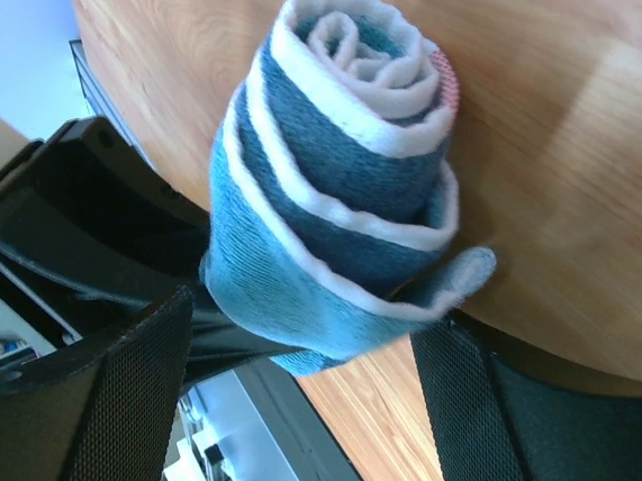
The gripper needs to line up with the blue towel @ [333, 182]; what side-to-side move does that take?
7 millimeters to the right.
